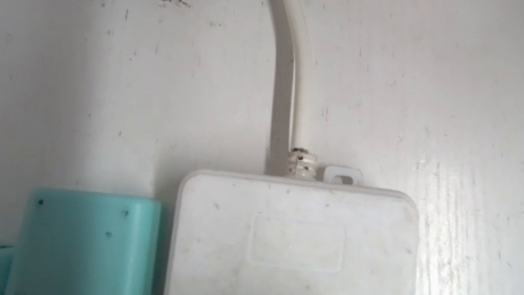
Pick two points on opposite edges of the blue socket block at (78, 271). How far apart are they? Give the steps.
Physical size ≈ 4.2 cm
Edges: (12, 264), (152, 279)
Apparent size = sqrt((152 - 12)^2 + (279 - 264)^2) = 141 px
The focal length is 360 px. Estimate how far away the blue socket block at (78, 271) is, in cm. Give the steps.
Distance = focal length * physical size / apparent size = 360 * 4.2 / 141 = 10.7 cm
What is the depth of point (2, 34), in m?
0.145
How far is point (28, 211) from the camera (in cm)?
11.3
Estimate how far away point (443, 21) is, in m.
0.157
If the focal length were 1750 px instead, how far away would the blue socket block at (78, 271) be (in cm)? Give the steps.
Distance = focal length * physical size / apparent size = 1750 * 4.2 / 141 = 52.1 cm
